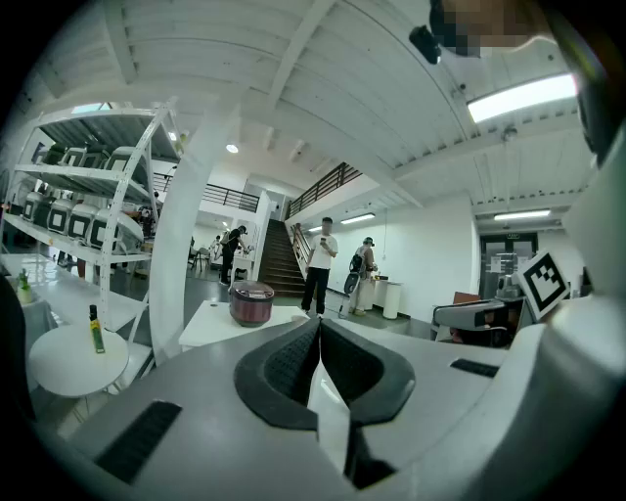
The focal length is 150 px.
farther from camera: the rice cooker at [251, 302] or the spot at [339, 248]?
spot at [339, 248]

